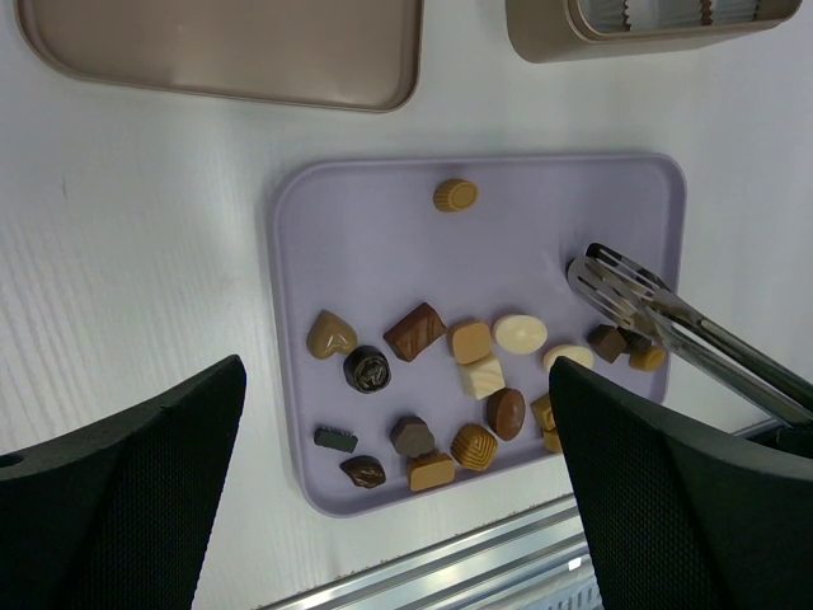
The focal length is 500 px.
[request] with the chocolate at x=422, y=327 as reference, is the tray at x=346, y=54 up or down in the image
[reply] up
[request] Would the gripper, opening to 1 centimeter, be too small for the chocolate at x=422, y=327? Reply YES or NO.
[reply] YES
